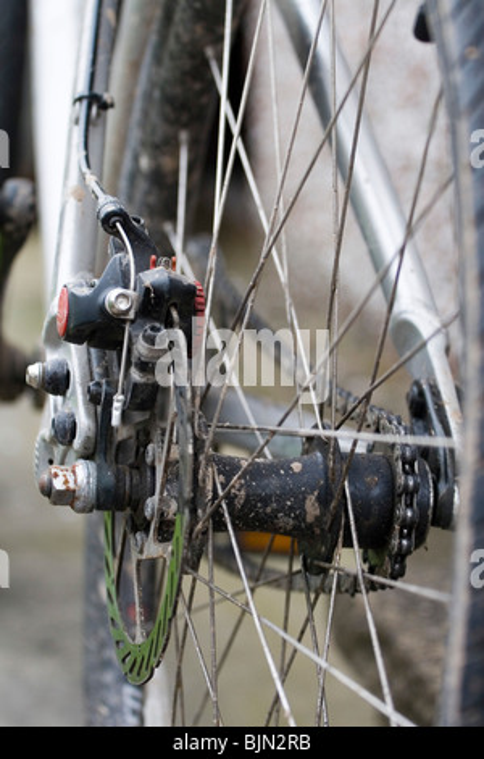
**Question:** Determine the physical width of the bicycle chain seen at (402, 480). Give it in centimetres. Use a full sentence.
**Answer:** The physical width of the bicycle chain seen at (402, 480) comes out to 1 centimetre.

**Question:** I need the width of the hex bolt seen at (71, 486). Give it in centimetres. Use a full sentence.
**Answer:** Width-wise, the hex bolt seen at (71, 486) comes in at 2 centimetres.

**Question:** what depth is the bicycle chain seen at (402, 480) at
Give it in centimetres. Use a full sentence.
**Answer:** Measured from the camera, the bicycle chain seen at (402, 480) is 71 centimetres away.

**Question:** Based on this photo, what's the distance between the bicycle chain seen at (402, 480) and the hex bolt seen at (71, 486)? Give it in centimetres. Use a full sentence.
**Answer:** Going straight from the bicycle chain seen at (402, 480) to the hex bolt seen at (71, 486) covers 14 centimetres.

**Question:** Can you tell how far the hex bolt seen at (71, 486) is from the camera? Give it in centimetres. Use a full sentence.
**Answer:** Relative to the camera, the hex bolt seen at (71, 486) sits at a depth of 73 centimetres.

